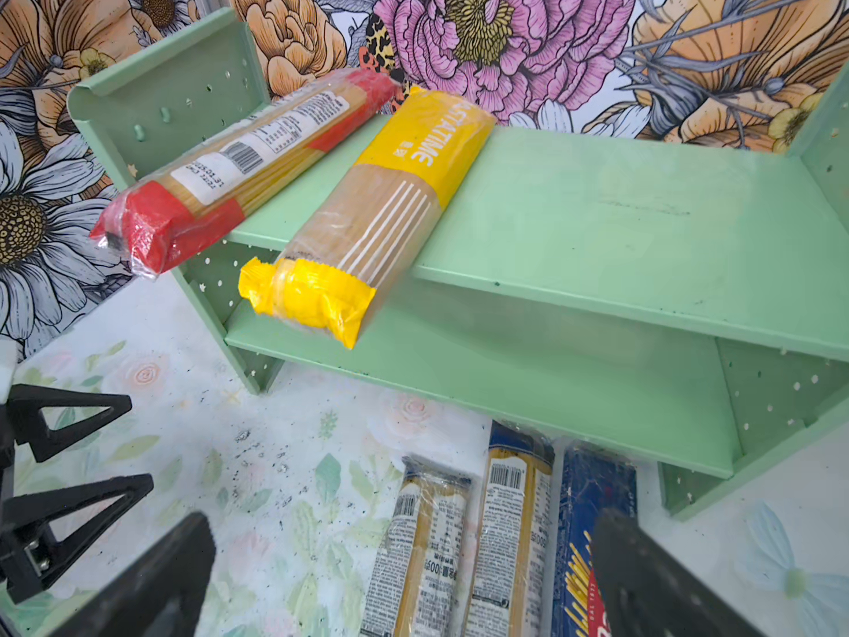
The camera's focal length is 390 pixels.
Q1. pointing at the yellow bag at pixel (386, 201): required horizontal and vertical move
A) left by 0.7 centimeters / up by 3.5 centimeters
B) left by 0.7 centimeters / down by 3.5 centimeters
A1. A

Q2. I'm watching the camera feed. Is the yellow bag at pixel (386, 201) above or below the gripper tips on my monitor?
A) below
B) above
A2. B

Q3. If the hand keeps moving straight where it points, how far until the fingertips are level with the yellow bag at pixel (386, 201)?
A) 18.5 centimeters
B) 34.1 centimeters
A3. A

